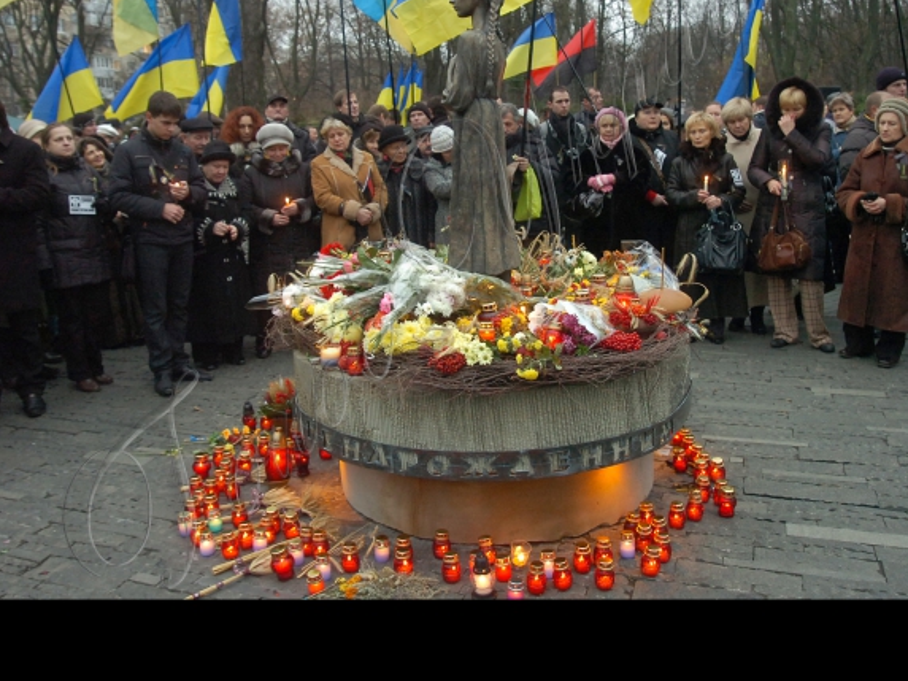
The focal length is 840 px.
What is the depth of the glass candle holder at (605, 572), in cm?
376.2
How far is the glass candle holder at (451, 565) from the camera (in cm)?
384.0
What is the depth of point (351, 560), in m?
3.956
